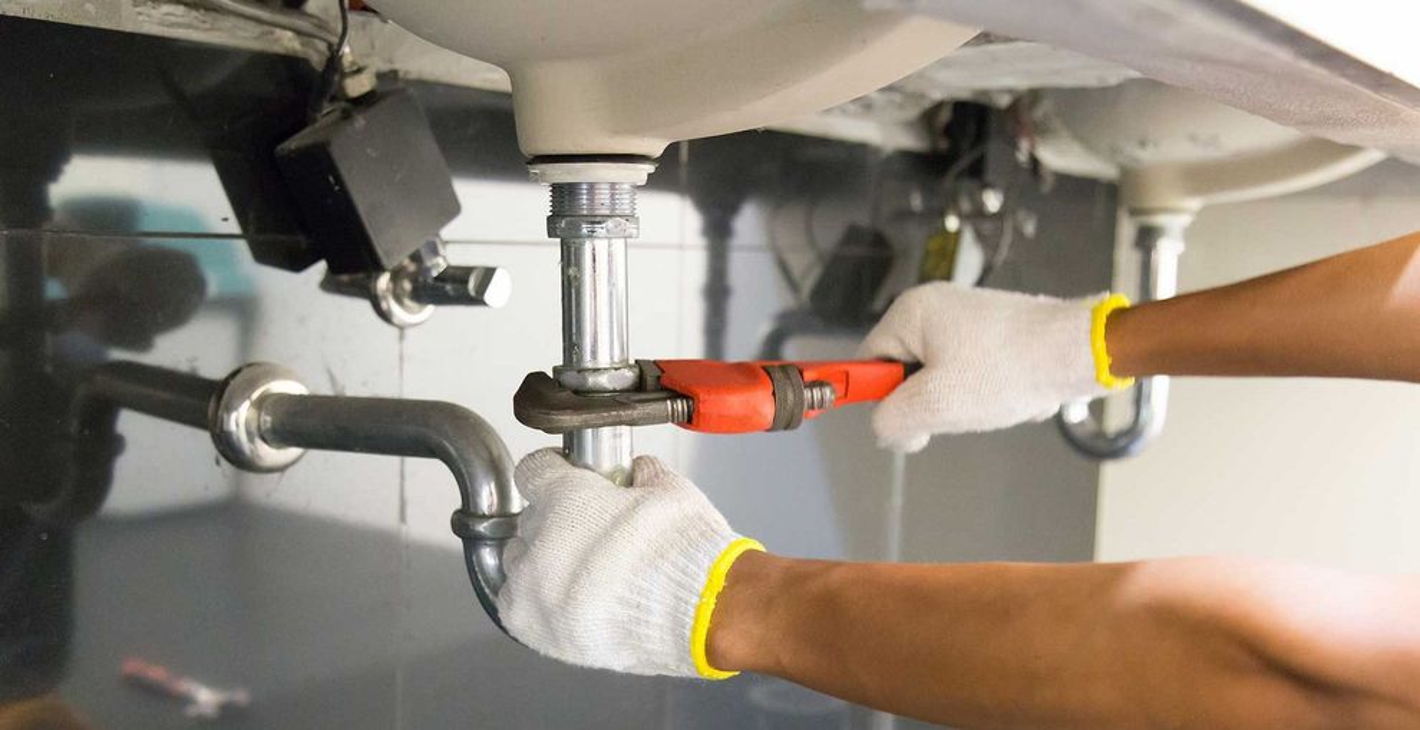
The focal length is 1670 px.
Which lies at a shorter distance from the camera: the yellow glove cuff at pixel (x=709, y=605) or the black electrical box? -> yellow glove cuff
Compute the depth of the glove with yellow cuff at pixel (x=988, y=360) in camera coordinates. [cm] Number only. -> 98.0
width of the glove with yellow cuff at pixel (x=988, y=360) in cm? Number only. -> 8.3
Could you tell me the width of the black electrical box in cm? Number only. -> 8.8
